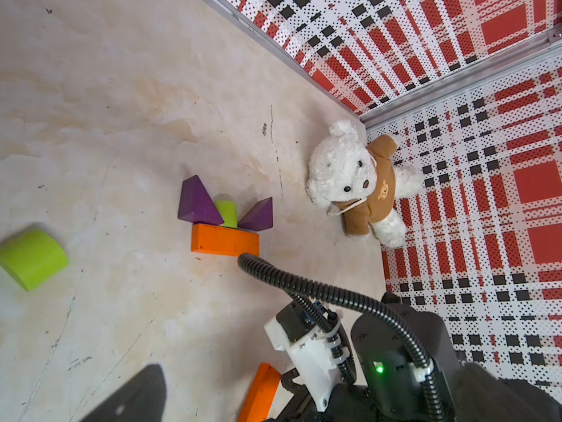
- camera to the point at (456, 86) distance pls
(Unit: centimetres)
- 67.0 cm, roughly.
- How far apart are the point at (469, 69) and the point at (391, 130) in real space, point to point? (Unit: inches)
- Approximately 8.5 in.
